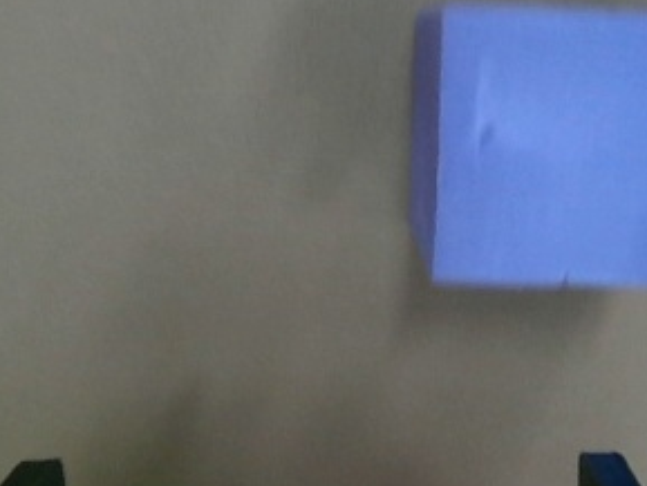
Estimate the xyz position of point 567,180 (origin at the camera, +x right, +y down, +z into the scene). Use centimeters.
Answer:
(5.3, -1.4, 18.4)

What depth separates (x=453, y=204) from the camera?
0.613 feet

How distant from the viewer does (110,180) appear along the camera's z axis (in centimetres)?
24.6

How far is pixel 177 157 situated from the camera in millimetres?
244

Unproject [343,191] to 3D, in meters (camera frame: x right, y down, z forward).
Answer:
(0.006, -0.015, 0.245)

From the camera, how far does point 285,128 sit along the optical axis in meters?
0.242

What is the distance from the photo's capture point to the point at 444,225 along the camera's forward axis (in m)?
0.188

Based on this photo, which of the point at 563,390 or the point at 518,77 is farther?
the point at 563,390

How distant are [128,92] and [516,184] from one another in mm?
114

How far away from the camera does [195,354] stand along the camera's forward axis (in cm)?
25.7

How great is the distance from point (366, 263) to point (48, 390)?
0.099 meters

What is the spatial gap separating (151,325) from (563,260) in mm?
123

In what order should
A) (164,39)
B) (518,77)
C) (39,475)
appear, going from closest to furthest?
(39,475) < (518,77) < (164,39)

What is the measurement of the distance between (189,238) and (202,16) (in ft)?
0.204

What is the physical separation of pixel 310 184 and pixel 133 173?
0.162ft

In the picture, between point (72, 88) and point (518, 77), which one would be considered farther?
point (72, 88)

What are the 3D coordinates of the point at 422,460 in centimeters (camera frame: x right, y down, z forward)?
(3.0, 6.4, 26.4)

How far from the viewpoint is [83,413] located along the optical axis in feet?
0.859

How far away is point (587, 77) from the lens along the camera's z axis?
0.587 ft

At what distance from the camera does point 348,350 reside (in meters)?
0.256

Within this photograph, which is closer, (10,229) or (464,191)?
(464,191)

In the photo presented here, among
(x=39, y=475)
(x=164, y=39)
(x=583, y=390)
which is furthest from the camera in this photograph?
(x=583, y=390)

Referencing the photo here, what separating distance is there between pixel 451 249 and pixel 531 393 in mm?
88
